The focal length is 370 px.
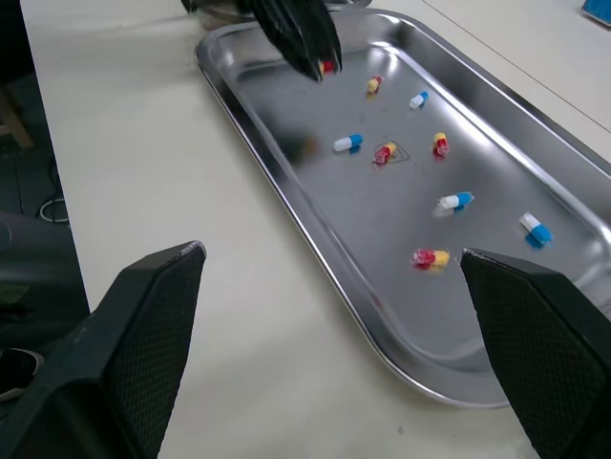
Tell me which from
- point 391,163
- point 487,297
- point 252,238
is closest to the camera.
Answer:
point 487,297

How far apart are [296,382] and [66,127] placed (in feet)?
0.712

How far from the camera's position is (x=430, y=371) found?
5.72 inches

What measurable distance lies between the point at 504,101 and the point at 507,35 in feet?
0.568

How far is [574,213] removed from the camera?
239 millimetres

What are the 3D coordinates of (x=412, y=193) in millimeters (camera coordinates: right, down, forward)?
(69, -25, 234)

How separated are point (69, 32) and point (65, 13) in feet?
0.116

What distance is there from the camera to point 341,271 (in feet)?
0.562

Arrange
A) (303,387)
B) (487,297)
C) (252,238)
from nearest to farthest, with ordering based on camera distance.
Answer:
(487,297)
(303,387)
(252,238)

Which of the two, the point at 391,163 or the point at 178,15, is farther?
the point at 178,15

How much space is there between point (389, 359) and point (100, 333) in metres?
0.115

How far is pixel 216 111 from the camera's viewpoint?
0.863 ft

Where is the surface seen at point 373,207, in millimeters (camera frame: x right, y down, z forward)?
(42, -16, 224)

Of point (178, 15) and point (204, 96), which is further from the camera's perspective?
point (178, 15)

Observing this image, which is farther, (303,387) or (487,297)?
(303,387)

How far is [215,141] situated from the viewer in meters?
0.244

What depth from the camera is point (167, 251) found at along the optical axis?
9.1cm

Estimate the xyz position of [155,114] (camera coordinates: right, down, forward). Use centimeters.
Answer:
(-10.2, -8.2, 25.6)

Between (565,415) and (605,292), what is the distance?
162 mm

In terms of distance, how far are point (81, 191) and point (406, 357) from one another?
19.2 centimetres

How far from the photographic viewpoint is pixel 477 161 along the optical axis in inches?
10.24

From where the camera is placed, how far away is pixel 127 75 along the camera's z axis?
281mm

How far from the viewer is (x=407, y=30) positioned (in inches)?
13.12
